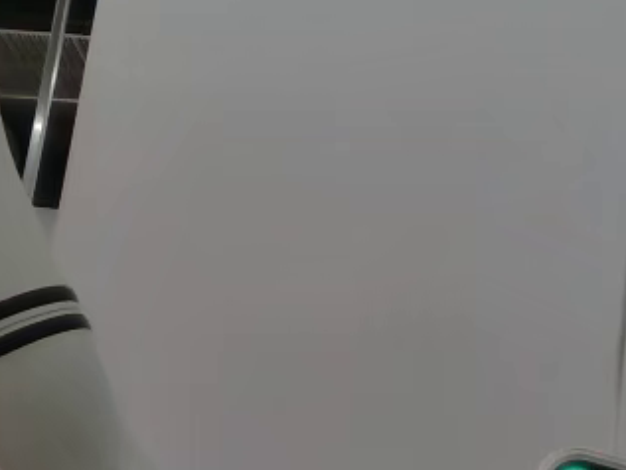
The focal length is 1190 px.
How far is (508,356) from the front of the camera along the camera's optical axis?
2.379ft

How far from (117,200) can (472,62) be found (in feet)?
0.796

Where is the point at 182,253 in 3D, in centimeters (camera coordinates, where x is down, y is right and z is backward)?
(1.2, -8.3, -75.5)

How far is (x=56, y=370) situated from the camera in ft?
1.510

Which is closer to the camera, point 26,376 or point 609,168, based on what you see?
point 26,376

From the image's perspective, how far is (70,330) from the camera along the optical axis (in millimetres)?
472

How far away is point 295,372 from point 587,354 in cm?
17.4

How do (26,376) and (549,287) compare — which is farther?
(549,287)

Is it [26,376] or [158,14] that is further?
[158,14]

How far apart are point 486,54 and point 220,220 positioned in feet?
0.652

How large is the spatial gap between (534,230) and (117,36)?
30.1 cm

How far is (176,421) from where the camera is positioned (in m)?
0.725

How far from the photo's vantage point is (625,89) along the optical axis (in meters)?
0.766

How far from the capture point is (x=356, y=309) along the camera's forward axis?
73.9cm

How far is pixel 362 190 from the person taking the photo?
0.759 m

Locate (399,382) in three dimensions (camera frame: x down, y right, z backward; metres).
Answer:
(0.089, 0.053, -0.725)

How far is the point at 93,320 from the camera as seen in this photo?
745 millimetres

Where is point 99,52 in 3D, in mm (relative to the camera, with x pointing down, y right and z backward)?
(-121, -142, -800)

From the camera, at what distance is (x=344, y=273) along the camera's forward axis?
745mm

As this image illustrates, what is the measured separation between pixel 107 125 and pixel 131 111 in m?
0.018

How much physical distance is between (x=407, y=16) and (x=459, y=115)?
7.6 centimetres
